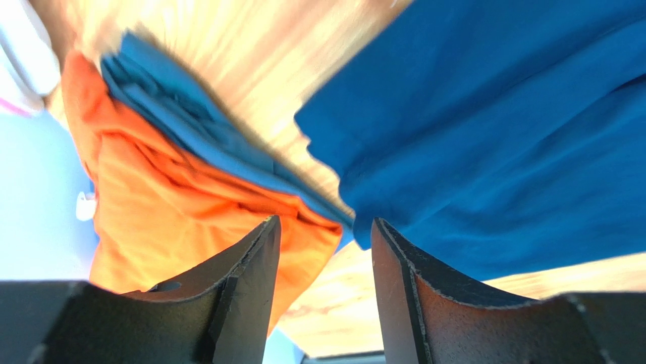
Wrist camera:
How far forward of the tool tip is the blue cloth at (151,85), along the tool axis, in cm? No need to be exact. 12 cm
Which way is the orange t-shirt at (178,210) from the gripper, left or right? Left
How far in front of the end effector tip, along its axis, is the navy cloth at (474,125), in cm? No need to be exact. 6 cm
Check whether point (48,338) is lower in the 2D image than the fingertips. Yes
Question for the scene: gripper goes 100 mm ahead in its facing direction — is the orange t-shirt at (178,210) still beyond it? No
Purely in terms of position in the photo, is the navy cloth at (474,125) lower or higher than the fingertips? Higher
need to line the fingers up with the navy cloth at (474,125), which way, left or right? Right
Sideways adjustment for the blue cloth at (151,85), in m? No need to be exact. Left: 0.13 m
